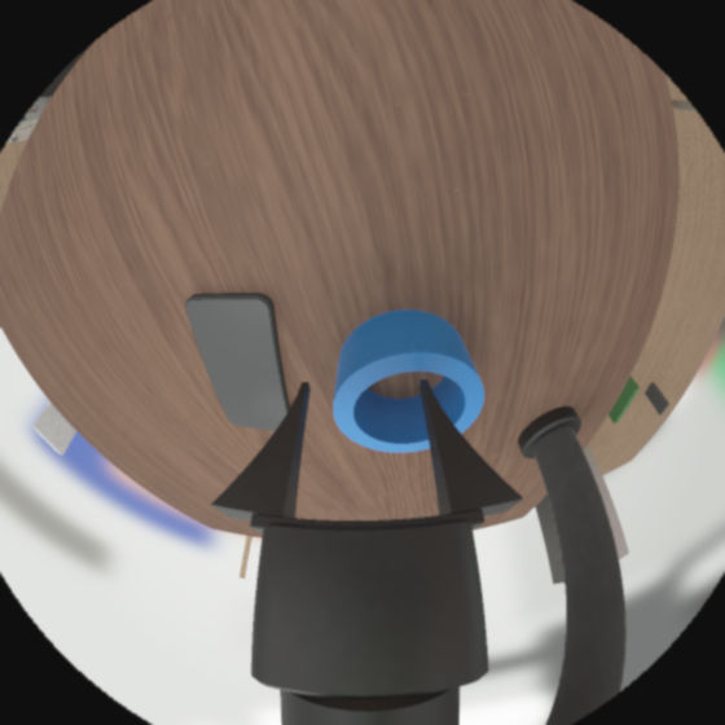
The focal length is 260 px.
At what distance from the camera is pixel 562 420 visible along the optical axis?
0.231m

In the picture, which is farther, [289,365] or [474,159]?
[289,365]

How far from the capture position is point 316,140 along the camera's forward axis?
103mm

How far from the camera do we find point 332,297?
6.60 inches

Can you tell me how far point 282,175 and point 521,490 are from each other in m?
0.592

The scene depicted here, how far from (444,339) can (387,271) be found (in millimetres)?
55

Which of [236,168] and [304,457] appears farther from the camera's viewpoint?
[304,457]

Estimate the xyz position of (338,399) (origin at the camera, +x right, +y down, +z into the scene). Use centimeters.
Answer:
(-1.5, 2.3, 16.0)

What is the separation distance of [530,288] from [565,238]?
0.047 m

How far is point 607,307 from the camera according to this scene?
158mm

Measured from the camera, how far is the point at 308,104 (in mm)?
88

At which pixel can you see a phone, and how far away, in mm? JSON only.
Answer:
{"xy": [241, 355], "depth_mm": 190}

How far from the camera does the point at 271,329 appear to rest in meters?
0.175

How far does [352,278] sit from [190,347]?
0.155m

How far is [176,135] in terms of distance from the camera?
8.7 centimetres

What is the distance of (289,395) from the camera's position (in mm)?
230

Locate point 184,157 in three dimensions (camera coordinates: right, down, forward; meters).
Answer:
(-0.111, -0.128, 0.099)

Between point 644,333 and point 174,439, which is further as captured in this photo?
point 174,439
